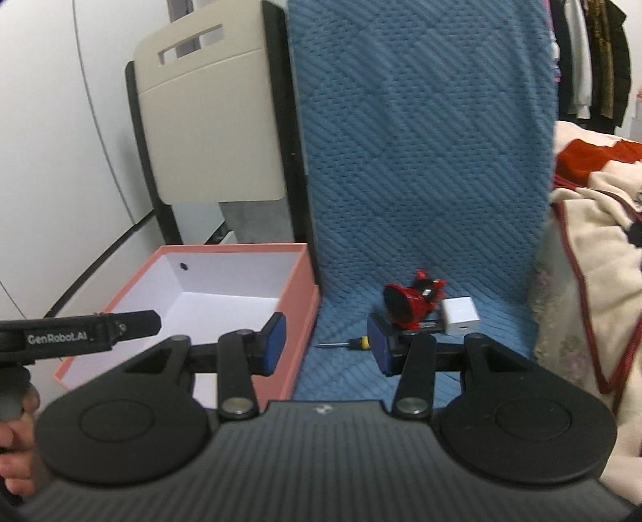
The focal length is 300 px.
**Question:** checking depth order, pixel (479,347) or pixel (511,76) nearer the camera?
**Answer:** Pixel (479,347)

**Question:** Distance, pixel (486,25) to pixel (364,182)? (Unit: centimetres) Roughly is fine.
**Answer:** 28 centimeters

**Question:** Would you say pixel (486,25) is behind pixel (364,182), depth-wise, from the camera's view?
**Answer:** Nope

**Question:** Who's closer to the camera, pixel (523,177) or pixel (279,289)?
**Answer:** Pixel (523,177)

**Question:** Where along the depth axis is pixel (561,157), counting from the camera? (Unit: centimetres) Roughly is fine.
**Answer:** 40 centimeters

